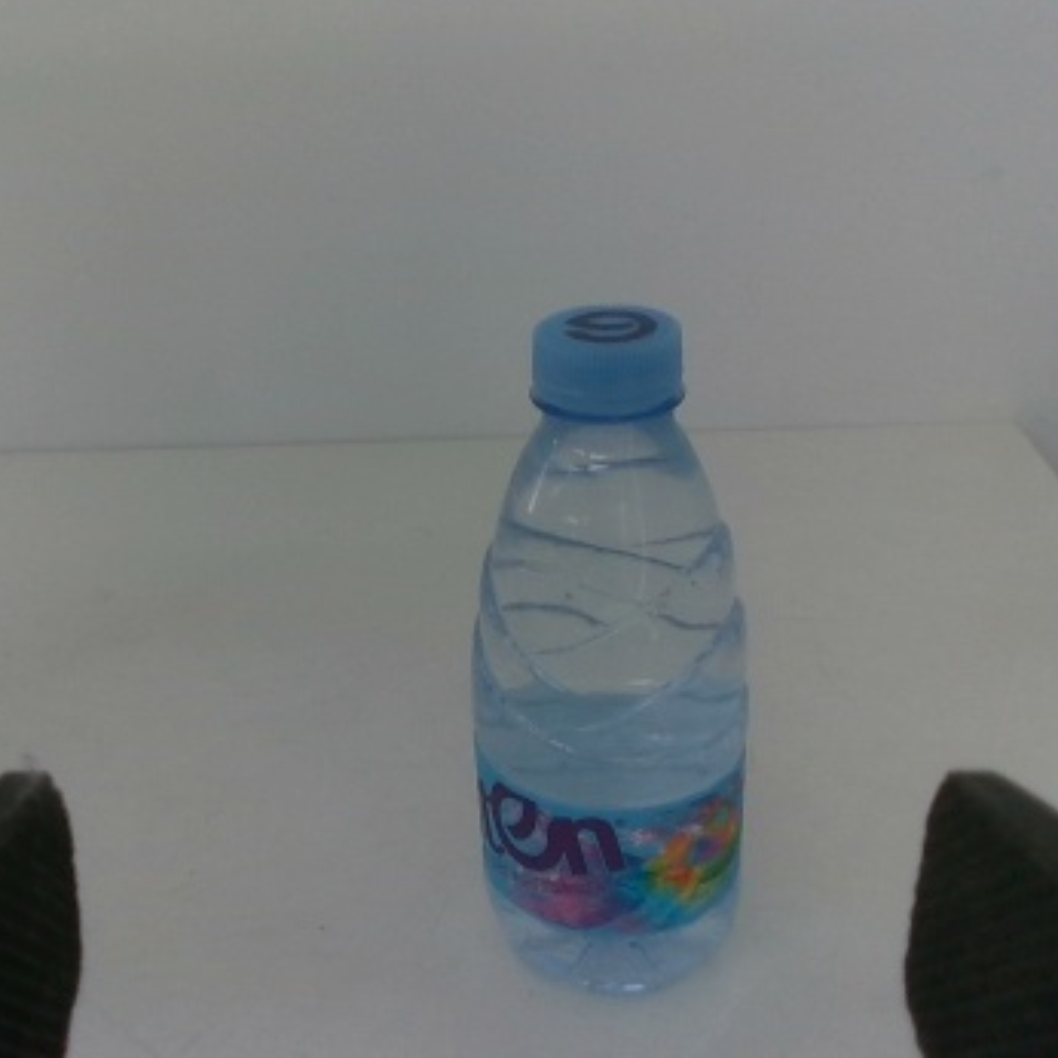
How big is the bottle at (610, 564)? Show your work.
Real size ≈ 16.2 cm
Edge pixels: (610, 307), (610, 989)
Apparent size = 989 − 307 = 682 px
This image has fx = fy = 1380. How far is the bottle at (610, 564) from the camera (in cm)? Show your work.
Distance = focal length × real size ÷ apparent size = 1380 × 16.2 ÷ 682 = 32.8 cm
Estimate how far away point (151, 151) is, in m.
0.59
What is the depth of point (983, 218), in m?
0.58
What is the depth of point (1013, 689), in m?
0.44
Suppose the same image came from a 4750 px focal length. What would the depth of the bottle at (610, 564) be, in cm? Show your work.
Distance = focal length × real size ÷ apparent size = 4750 × 16.2 ÷ 682 = 112.8 cm
